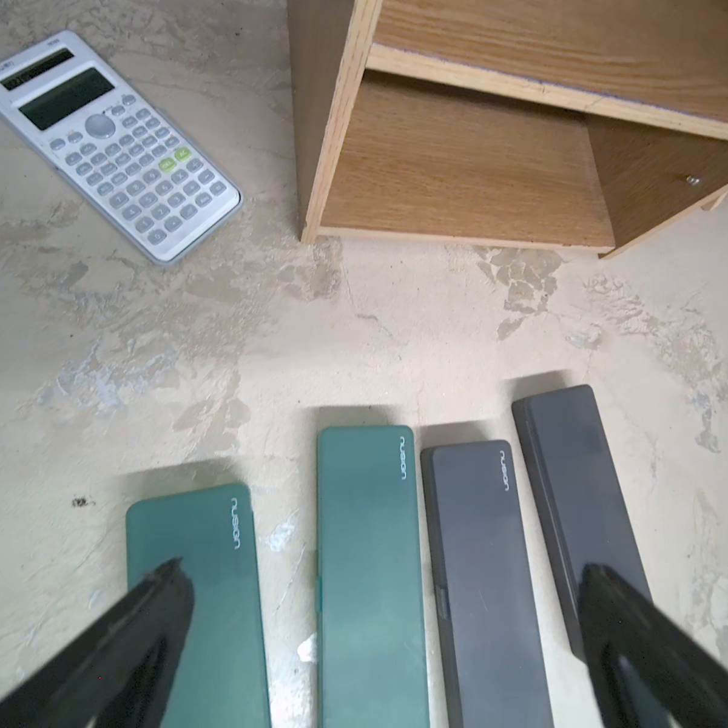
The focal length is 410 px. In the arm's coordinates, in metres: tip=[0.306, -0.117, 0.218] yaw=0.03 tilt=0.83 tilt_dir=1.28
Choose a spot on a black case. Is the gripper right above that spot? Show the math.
Black case: at (489, 635)
Spot straight below the gripper: (295, 523)
Gap right in the image ≈ 0.130 m
Gap up in the image ≈ -0.069 m
Image right, in the arm's axes = (cos(yaw), sin(yaw)) = (cos(0.03), sin(0.03)) = (1.000, 0.030)
Image up, in the arm's axes = (-sin(yaw), cos(yaw)) = (-0.030, 1.000)
Move = gap right × image right + gap up × image up = 0.130 × (1.000, 0.030) + (-0.069) × (-0.030, 1.000) = (0.132, -0.065) m
Goal = tip + move = (0.306, -0.117) + (0.132, -0.065) = (0.438, -0.182) m
Distance to move = √(0.132² + (-0.065)²) = 0.147 m
Lined up (within 0.02 m)? 0.147 ≥ 0.02, so no
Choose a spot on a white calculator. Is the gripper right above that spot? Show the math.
White calculator: at (110, 142)
Spot straight below the gripper: (295, 523)
Gap right in the image ≈ -0.144 m
Gap up in the image ≈ 0.236 m
Image right, in the arm's axes = (cos(yaw), sin(yaw)) = (cos(0.03), sin(0.03)) = (1.000, 0.030)
Image up, in the arm's axes = (-sin(yaw), cos(yaw)) = (-0.030, 1.000)
Move = gap right × image right + gap up × image up = -0.144 × (1.000, 0.030) + 0.236 × (-0.030, 1.000) = (-0.151, 0.232) m
Goal = tip + move = (0.306, -0.117) + (-0.151, 0.232) = (0.155, 0.115) m
Distance to move = √((-0.151)² + 0.232²) = 0.277 m
Lined up (within 0.02 m)? 0.277 ≥ 0.02, so no
